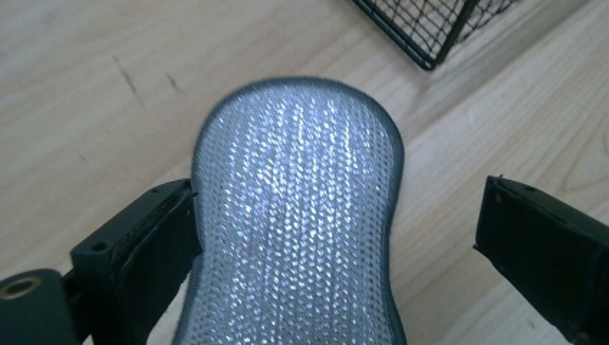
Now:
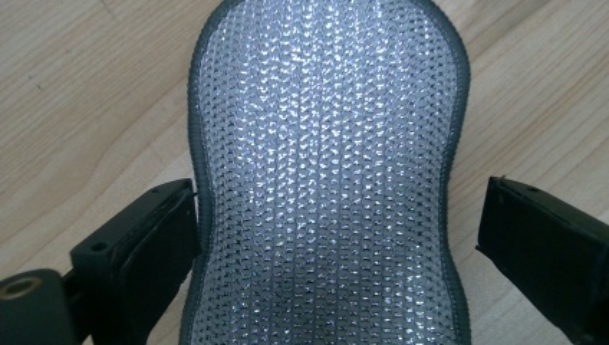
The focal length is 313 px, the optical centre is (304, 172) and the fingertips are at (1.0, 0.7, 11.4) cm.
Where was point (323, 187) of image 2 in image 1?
[288, 237]
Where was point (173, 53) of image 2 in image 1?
[184, 134]
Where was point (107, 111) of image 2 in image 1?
[130, 176]
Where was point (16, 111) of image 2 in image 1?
[63, 176]
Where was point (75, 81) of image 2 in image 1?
[110, 153]
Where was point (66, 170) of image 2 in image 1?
[93, 222]
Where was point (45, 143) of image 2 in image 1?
[80, 200]
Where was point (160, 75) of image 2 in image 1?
[172, 150]
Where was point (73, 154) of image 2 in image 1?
[100, 209]
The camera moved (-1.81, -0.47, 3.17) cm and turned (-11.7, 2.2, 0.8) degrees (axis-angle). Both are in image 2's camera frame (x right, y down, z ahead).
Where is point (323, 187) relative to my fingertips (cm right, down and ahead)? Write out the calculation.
In image 1: (288, 237)
Lens distortion: small
Without the rotation = (288, 237) rotated by (11.7, -2.2, -0.8) degrees = (277, 173)
Shift in x = 277 - 323 = -46 px
Pixels from centre = 277 - 304 = -27 px
Depth = (focal length * move right - pixels from centre * move ahead) / shift = (313 * (-1.81) - (-27) * 3.17) / (-46) = (-566.53 - (-85.59)) / (-46) = -480.94 / (-46) = 10.5 cm
Right of the camera = (x - centre x) * depth / focal length = (323 - 304) * 10.5 / 313 = 0.6 cm
Down from the camera = (y - centre y) * depth / focal length = (187 - 172) * 10.5 / 313 = 0.5 cm
From the fingertips = (right, down, depth) - fingertips = (0.6, 0.5, 10.5) - (1.0, 0.7, 11.4) = (-0.4, -0.2, -0.9) cm
Between the fingers? yes
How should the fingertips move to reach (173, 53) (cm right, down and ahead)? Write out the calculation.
In image 1: (184, 134)
Lens distortion: small
Without the rotation = (184, 134) rotated by (11.7, -2.2, -0.8) degrees = (163, 67)
Shift in y = 67 - 53 = 14 px
Pixels from centre = 67 - 172 = -105 px
Depth = (focal length * move down - pixels from centre * move ahead) / shift = (313 * (-0.47) - (-105) * 3.17) / 14 = (-147.11 - (-332.85)) / 14 = 185.74 / 14 = 13.3 cm
Right of the camera = (x - centre x) * depth / focal length = (173 - 304) * 13.3 / 313 = -5.6 cm
Down from the camera = (y - centre y) * depth / focal length = (53 - 172) * 13.3 / 313 = -5.1 cm
From the fingertips = (right, down, depth) - fingertips = (-5.6, -5.1, 13.3) - (1.0, 0.7, 11.4) = (-6.6, -5.8, 1.9) cm
Between the fingers? no
